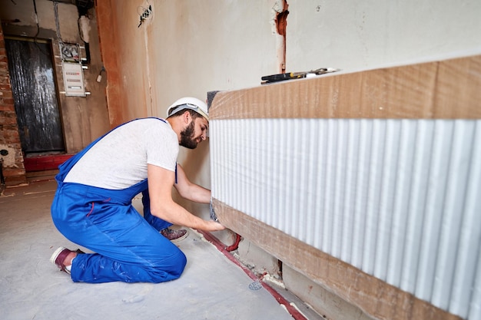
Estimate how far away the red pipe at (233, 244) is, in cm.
141.5
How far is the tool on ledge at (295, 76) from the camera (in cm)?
68.6
